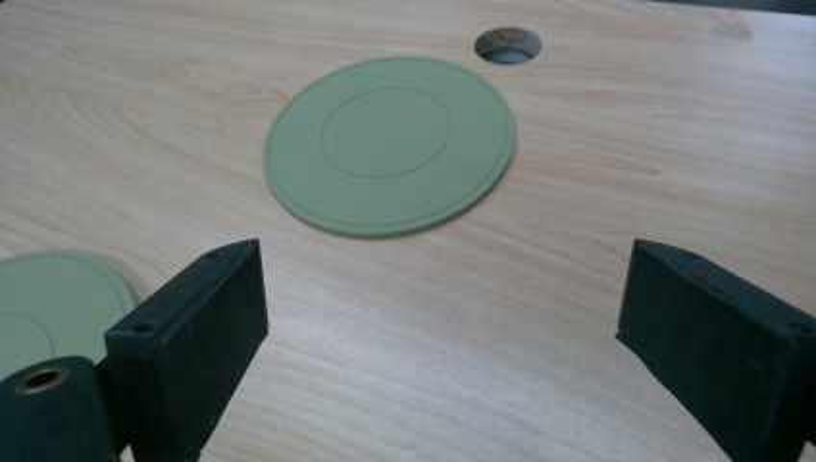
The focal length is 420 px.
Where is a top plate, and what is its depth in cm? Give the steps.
Position in the image: (389, 139)
Opposite edges: (266, 147), (512, 147)
Size in the image = 512 - 266 = 246 px
True size: about 15.8 cm
Depth = focal length * true size / size in the image = 420 * 15.8 / 246 = 27.0 cm
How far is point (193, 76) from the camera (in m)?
0.34
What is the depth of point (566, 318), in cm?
19.1
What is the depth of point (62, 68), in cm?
36.4
